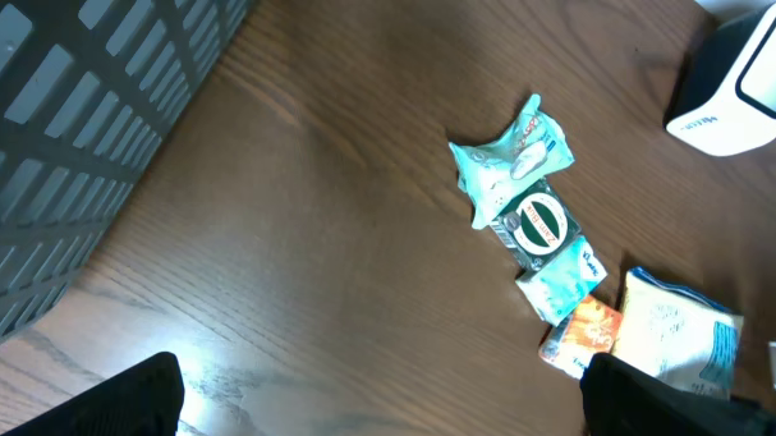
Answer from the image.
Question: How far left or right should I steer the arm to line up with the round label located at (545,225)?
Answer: It's 15.1 cm to the right.

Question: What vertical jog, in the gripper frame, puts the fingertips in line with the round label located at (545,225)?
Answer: You'd move 8.9 cm down.

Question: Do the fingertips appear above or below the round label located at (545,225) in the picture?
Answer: The fingertips appear below the round label located at (545,225) in the picture.

